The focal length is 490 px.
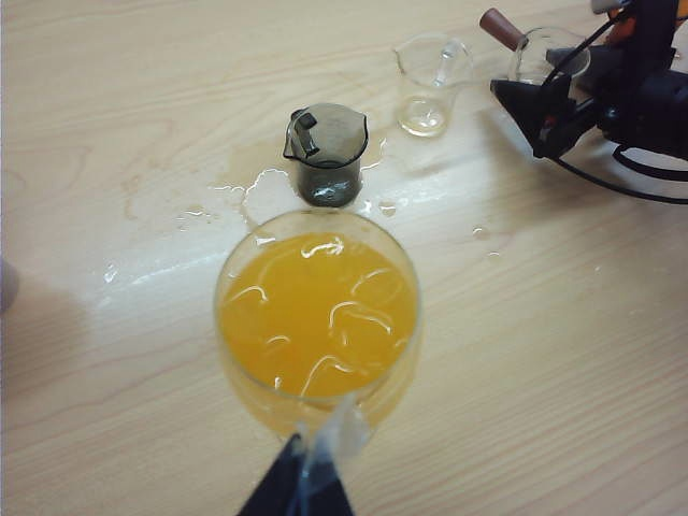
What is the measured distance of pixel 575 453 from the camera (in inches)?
12.69

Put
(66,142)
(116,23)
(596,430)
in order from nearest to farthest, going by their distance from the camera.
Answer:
(596,430) → (66,142) → (116,23)

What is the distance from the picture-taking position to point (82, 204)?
0.390 metres

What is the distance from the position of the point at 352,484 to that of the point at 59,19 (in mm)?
504

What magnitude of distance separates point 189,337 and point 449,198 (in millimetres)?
231

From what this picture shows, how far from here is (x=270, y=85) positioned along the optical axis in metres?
0.452

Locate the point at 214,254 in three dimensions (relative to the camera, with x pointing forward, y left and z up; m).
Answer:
(0.375, 0.107, 0.004)

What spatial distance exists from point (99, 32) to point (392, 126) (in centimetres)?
30.0

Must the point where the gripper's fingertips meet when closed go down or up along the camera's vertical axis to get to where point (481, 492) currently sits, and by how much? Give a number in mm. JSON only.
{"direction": "down", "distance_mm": 110}

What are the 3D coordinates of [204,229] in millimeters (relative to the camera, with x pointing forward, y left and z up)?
(384, 117, 23)

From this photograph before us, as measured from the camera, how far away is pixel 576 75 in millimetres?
393

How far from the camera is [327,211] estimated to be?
0.392 m

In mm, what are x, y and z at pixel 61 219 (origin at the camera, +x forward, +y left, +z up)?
(383, 228, 31)

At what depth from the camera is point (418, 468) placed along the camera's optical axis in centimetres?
31.5

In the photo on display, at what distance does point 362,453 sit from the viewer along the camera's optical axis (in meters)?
0.318

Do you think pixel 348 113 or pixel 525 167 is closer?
pixel 348 113

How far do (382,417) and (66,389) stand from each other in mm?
212

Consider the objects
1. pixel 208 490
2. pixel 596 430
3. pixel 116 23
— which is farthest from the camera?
pixel 116 23

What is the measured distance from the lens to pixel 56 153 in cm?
41.0

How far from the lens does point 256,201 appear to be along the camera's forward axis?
0.397 m

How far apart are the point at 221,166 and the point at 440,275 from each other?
20.3 centimetres

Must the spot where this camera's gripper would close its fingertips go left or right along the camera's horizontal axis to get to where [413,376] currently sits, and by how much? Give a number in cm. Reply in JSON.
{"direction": "right", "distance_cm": 5.1}

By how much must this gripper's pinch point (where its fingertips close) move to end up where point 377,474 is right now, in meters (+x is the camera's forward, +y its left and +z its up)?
(0.218, -0.025, -0.100)

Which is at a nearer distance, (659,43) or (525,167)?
(659,43)

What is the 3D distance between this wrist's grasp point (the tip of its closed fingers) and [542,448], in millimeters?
278

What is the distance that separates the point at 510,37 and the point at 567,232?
181 millimetres

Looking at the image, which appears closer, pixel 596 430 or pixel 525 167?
pixel 596 430
